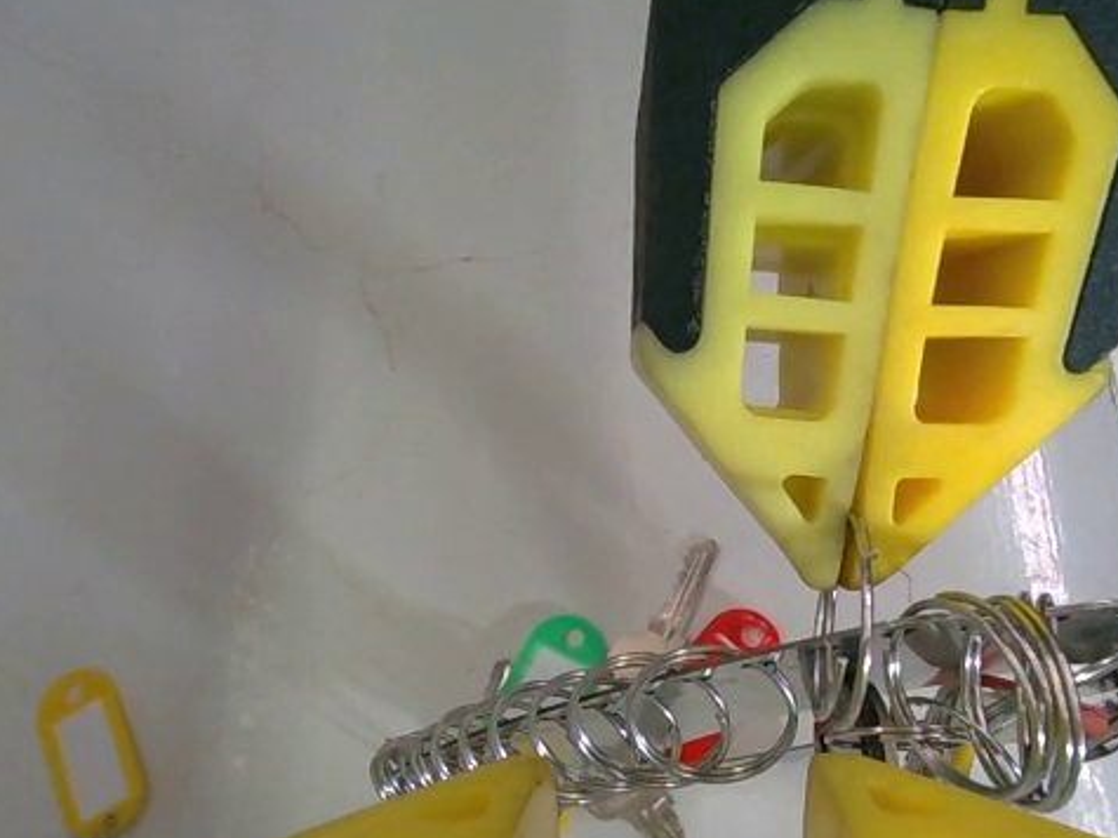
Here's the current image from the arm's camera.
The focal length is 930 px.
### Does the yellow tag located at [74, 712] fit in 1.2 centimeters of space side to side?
No

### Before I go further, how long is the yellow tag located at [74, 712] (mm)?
47 millimeters

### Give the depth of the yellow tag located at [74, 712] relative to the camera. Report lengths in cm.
25.7 centimeters

